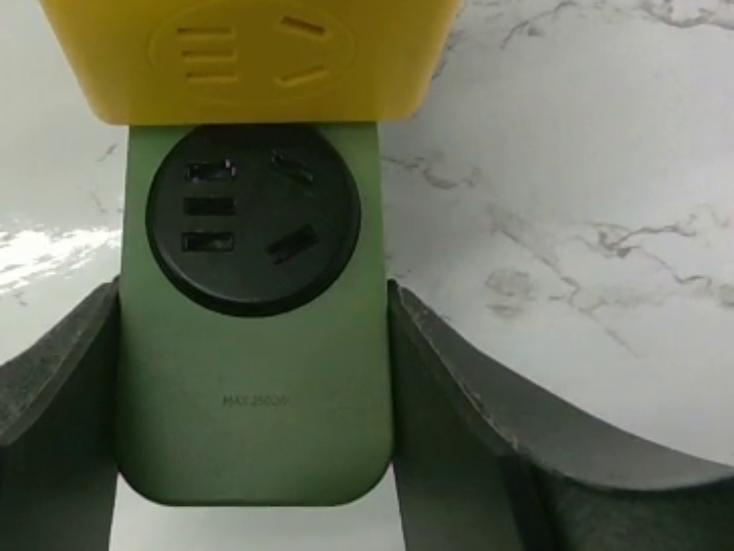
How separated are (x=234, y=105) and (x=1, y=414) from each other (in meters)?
0.059

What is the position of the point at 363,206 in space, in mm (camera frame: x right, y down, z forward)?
(-1, -12, 137)

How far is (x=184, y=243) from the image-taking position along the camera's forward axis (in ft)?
0.425

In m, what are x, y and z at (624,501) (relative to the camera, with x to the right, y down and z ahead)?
(0.017, 0.015, 0.055)

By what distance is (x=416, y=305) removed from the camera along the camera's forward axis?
13.7 cm

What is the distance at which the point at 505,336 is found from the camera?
209 millimetres

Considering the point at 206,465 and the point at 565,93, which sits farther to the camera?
the point at 565,93

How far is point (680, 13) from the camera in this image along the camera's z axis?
222 mm

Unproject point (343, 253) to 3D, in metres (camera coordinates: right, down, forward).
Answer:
(-0.004, -0.004, 0.132)

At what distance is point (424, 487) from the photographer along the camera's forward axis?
121mm

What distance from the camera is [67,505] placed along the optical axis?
103 mm

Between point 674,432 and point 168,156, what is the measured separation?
0.146 metres

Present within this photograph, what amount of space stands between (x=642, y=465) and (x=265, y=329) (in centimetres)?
6.9

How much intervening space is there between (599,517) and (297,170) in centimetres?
8.6

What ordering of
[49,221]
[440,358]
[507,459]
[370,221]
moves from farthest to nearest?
[49,221], [370,221], [440,358], [507,459]

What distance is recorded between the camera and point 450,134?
8.41 inches

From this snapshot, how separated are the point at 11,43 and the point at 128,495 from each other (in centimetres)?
12.7

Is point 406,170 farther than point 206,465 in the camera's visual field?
Yes

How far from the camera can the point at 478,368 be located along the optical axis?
10.7 centimetres

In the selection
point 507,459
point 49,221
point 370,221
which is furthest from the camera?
point 49,221

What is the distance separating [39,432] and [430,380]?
0.169 ft

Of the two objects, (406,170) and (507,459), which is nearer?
(507,459)

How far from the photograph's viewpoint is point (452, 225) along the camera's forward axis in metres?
0.211
